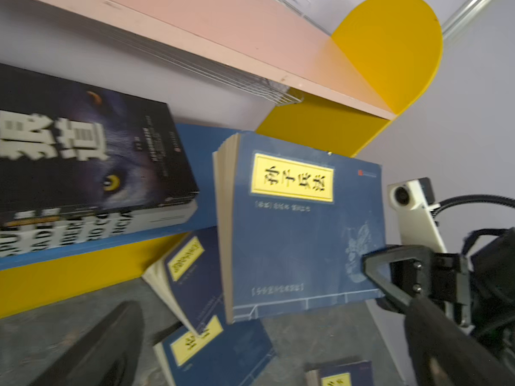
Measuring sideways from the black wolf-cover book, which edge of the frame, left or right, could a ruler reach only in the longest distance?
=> right
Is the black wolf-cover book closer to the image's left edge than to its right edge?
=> yes
